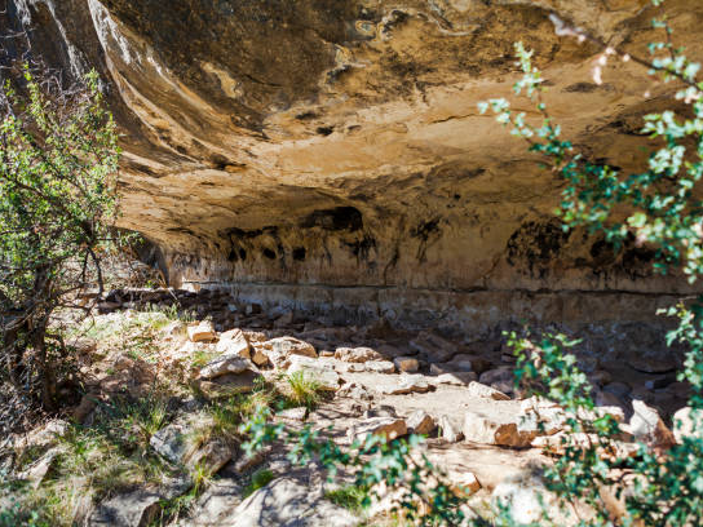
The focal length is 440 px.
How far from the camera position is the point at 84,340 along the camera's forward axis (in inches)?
170

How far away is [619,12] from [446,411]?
8.30 feet

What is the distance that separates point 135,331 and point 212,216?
2.90m

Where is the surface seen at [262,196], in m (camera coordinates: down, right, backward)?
(-0.89, -1.18, -5.89)

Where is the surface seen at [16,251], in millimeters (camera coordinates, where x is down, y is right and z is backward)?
(-82, -2249, -2953)

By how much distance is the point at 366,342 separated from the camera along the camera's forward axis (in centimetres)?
503

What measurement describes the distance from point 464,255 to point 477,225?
1.20ft

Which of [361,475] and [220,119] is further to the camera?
[220,119]

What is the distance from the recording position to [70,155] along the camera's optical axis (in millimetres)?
3187

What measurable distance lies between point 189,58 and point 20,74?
269 centimetres

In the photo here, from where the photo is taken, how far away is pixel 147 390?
3190mm

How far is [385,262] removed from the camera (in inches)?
230

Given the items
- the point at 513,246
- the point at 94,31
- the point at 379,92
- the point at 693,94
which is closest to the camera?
the point at 693,94

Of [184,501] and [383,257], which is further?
[383,257]

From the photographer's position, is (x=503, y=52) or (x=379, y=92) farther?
(x=379, y=92)

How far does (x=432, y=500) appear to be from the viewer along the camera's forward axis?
4.91 feet

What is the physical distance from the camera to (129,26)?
284cm

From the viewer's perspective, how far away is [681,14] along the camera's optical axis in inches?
86.5

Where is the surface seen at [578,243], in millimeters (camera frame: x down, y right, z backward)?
(-193, 2189, -4297)

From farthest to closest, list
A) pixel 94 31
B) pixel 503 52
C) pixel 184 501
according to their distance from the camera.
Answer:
pixel 94 31, pixel 503 52, pixel 184 501

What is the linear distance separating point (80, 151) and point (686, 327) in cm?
383

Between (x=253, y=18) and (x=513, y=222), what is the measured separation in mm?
3300

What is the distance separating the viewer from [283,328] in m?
5.95
